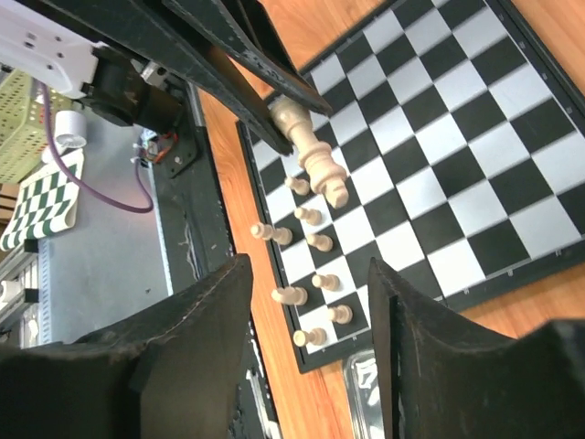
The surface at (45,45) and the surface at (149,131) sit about 21 centimeters from each other.
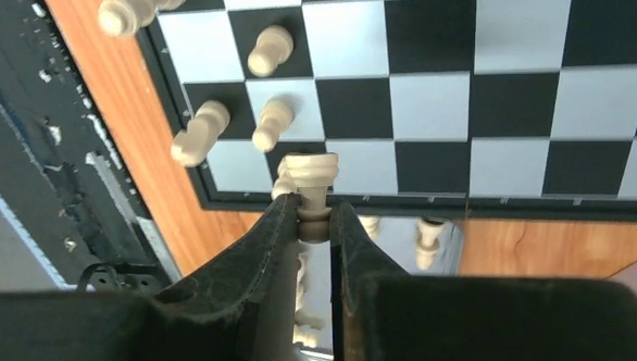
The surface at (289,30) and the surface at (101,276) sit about 29 centimeters from each other.
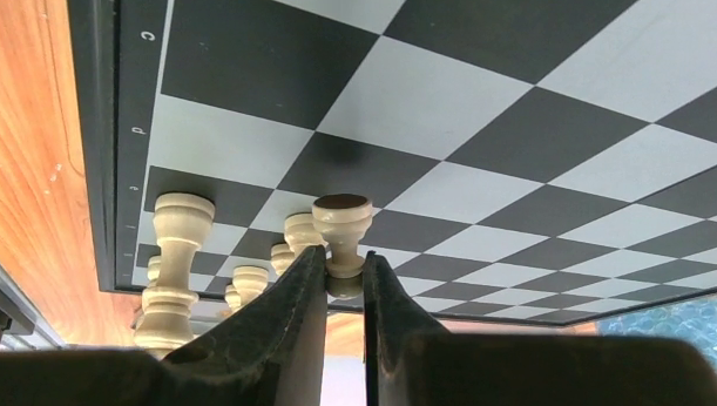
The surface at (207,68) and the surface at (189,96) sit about 1 centimeter from each other.
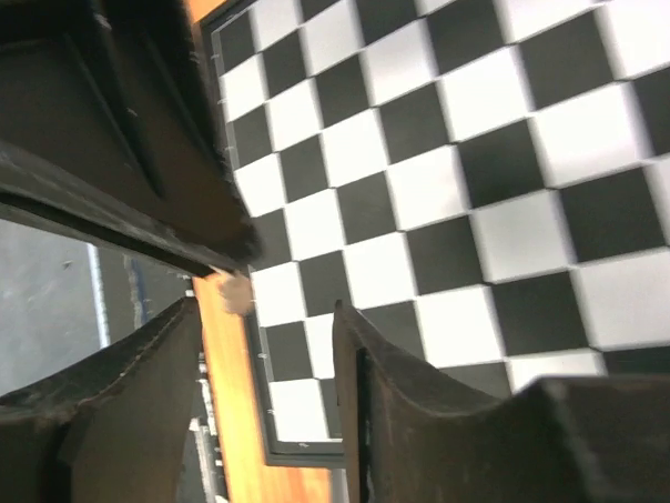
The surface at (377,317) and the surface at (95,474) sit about 21 centimeters from each other.
